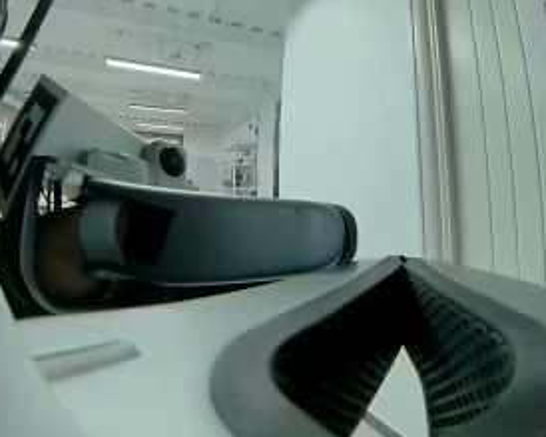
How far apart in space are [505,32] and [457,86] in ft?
0.74

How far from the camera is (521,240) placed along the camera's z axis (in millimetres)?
607

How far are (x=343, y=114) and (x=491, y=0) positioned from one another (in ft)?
2.69

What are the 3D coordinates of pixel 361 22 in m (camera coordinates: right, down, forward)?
(0.346, -0.867, 1.130)

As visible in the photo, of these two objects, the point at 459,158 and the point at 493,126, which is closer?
the point at 493,126

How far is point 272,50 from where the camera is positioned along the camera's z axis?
3.31 meters

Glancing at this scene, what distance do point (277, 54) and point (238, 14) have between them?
0.73 metres

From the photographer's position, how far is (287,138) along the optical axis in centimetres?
193.4

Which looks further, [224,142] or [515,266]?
[224,142]

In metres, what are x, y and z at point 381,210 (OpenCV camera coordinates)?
(0.386, -0.016, 1.079)

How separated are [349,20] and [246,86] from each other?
3.07 m

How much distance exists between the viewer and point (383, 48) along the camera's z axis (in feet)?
3.27

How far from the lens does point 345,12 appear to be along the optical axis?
4.122ft

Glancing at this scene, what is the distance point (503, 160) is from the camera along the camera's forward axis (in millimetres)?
621

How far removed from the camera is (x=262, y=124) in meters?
4.01

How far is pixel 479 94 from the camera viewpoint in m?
0.66

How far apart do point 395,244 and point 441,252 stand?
0.21 meters

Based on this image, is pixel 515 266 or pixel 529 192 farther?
pixel 515 266

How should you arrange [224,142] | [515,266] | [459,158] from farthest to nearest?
[224,142] → [459,158] → [515,266]

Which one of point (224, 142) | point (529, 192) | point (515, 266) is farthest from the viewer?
point (224, 142)

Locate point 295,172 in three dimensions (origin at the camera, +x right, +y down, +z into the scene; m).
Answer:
(0.127, -0.264, 1.821)

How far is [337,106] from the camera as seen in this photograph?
1350mm

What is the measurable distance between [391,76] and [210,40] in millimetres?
2848
